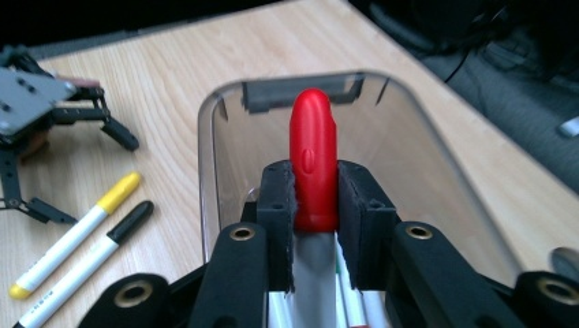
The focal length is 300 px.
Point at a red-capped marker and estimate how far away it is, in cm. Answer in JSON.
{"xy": [312, 125], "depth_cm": 11.0}
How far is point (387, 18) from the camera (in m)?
1.579
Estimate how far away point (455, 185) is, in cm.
19.2
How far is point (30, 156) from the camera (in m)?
0.321
